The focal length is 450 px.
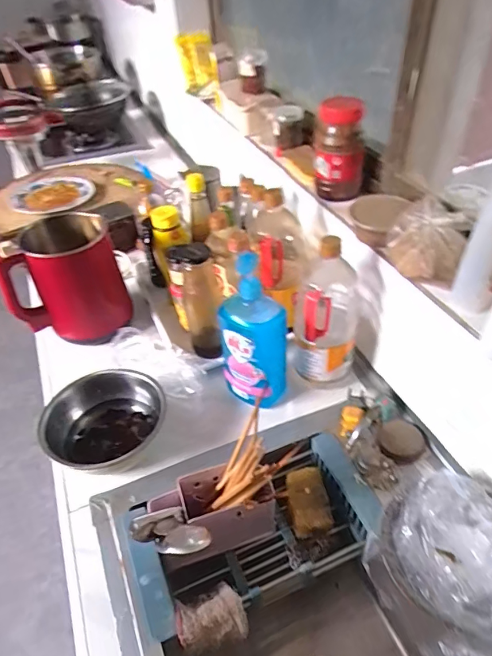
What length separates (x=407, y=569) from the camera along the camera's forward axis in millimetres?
553

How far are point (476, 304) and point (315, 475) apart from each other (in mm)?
385

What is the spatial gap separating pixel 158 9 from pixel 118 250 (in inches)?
34.07

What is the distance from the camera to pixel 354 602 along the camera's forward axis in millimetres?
827

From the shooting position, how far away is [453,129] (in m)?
0.80

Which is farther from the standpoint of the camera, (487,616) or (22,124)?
(22,124)

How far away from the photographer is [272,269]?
888 millimetres

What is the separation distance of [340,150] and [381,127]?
1.279 ft

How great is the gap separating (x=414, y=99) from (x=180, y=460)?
0.70 meters

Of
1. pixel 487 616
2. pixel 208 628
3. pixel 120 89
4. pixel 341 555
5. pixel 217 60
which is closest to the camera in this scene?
pixel 487 616

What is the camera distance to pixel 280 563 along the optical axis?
27.02 inches

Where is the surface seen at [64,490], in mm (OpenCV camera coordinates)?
(-287, 260, 706)

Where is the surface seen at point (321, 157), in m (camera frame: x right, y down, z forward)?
(0.141, -0.310, 0.852)

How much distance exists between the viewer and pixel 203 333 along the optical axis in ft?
3.13

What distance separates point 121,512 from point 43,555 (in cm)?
95.1

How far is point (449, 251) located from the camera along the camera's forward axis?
630 mm

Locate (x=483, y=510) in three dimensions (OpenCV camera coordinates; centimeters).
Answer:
(33.4, 25.6, 59.4)

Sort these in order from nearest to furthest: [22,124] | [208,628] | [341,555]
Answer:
[208,628], [341,555], [22,124]

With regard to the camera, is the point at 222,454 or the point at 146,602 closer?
the point at 146,602

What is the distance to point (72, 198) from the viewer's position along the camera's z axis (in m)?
1.35

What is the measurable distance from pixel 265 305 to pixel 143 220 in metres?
0.49

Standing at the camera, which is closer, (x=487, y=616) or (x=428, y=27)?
(x=487, y=616)

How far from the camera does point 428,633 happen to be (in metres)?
0.55
